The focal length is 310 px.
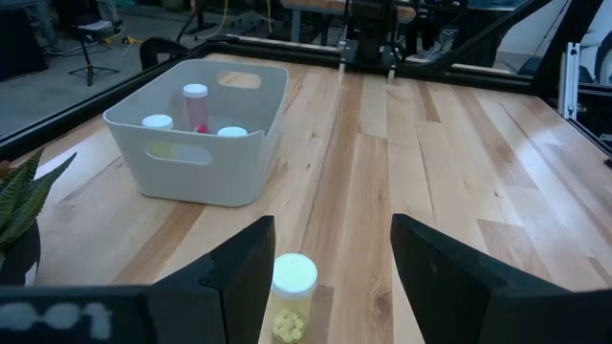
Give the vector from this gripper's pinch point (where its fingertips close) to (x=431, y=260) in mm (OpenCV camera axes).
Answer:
(21, 2, -32)

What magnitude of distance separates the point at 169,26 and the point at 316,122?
482.1 cm

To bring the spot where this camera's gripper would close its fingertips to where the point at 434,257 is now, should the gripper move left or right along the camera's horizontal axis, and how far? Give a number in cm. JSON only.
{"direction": "right", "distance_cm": 2.1}

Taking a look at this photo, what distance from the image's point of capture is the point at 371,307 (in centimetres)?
23.3

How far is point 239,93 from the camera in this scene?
1.411 ft

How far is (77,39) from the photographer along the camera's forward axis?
3.535 metres

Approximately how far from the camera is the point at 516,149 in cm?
45.5

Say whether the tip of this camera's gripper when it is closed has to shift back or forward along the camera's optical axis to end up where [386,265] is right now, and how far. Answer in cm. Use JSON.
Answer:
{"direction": "forward", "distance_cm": 15.6}

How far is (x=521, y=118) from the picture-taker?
558mm

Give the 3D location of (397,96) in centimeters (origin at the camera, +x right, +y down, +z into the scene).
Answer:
(17.0, -15.3, 59.2)

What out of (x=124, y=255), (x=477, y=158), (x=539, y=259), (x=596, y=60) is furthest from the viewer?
(x=596, y=60)

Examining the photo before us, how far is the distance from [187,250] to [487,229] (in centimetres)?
28.6

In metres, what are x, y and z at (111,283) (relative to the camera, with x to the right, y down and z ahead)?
(-0.148, 0.081, 0.231)

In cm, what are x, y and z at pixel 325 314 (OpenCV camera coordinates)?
(1.3, 10.2, 22.5)

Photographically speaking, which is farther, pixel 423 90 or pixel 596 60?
pixel 596 60

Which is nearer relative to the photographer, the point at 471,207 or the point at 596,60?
the point at 471,207

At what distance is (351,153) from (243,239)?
0.336m

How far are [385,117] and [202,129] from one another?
288 mm

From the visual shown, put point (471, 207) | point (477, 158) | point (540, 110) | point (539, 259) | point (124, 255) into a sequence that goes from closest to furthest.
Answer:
point (124, 255)
point (539, 259)
point (471, 207)
point (477, 158)
point (540, 110)

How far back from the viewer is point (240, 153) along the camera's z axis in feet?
0.854

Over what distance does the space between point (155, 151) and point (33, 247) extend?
0.108 meters

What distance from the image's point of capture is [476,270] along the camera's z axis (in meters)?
0.065

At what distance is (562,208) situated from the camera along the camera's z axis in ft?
1.140

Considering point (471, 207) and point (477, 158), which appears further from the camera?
point (477, 158)

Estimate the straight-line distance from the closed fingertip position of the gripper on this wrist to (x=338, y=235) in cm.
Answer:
18.4

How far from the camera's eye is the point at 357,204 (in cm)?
32.5

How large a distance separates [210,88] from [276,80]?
0.314 ft
